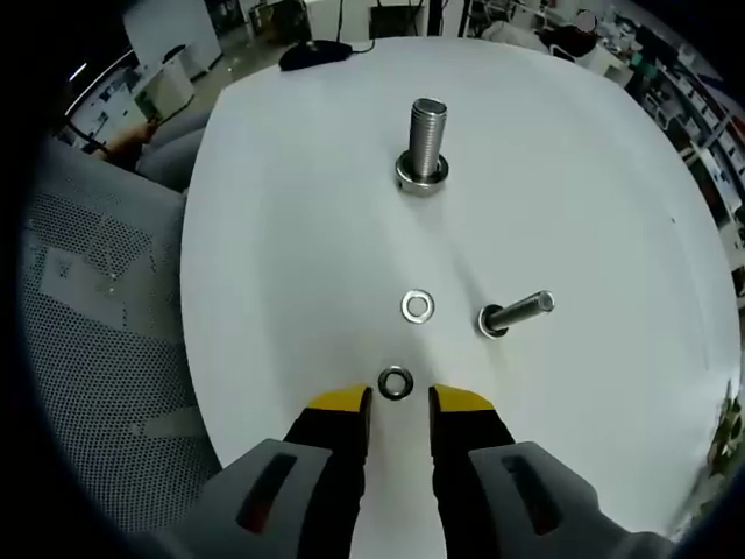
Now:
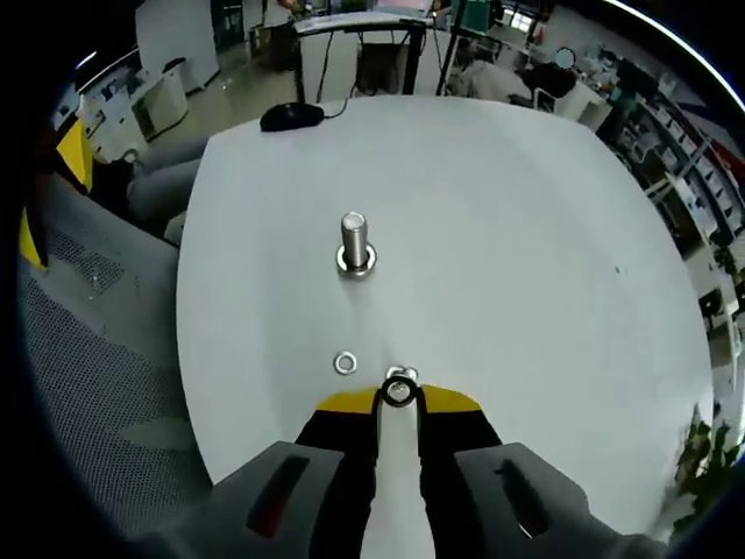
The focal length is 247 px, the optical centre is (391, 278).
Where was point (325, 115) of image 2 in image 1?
[353, 50]
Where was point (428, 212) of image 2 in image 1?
[491, 133]
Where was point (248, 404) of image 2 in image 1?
[274, 379]
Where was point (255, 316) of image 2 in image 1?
[283, 253]
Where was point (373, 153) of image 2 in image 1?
[414, 79]
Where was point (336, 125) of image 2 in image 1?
[366, 60]
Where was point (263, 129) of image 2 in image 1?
[283, 69]
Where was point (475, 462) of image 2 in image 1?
on the gripper
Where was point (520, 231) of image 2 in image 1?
[585, 163]
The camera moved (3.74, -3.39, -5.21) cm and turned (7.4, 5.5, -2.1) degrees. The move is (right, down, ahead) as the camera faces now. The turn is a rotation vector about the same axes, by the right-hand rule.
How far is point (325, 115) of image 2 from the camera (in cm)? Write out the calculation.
Match in image 1: (353, 50)
Lens distortion: too large to triangulate
Depth by eye: about 34.3 cm
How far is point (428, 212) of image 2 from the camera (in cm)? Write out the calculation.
Match in image 1: (491, 133)
Lens distortion: too large to triangulate
Depth by eye: about 26.3 cm
